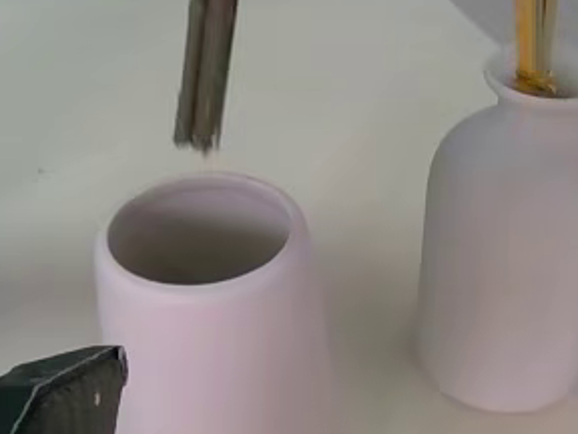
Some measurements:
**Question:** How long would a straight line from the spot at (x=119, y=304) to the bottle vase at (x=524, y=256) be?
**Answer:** Approx. 15.0 cm

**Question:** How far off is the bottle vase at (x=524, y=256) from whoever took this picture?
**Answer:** Approx. 28.3 cm

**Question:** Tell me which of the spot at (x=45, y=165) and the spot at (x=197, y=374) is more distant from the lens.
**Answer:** The spot at (x=45, y=165)

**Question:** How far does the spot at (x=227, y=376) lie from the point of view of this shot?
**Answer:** Approx. 20.7 cm

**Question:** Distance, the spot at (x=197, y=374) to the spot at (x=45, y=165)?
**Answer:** Approx. 33.9 cm

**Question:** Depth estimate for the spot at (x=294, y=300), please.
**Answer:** Approx. 21.3 cm

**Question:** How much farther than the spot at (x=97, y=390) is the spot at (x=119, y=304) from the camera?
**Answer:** Approx. 11.4 cm

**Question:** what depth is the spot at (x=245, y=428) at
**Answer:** Approx. 21.6 cm

